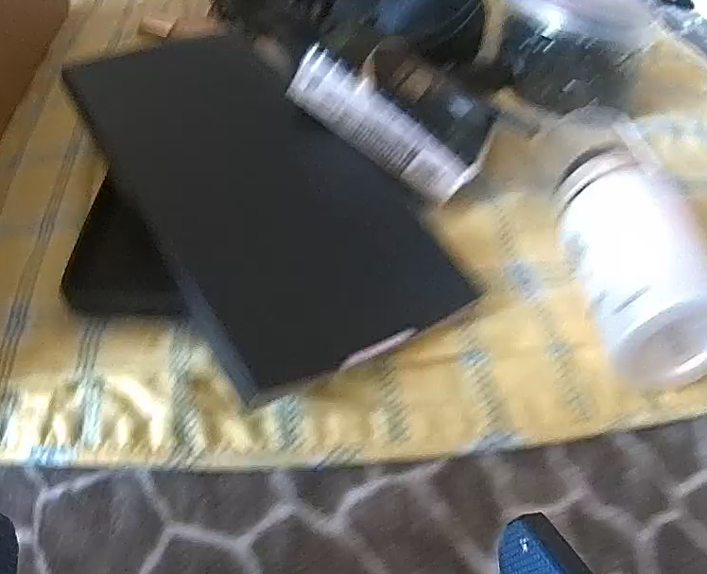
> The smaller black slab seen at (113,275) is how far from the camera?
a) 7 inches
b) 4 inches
a
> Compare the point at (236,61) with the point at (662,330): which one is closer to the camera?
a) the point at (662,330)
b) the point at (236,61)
a
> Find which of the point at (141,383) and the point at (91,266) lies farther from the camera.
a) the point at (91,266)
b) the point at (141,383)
a
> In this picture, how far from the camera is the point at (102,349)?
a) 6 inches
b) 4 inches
a
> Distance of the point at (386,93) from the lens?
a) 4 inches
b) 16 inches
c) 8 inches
c
